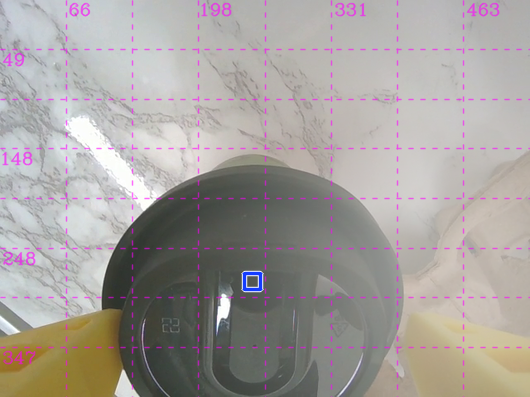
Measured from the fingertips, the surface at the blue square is 0.9 inches away.
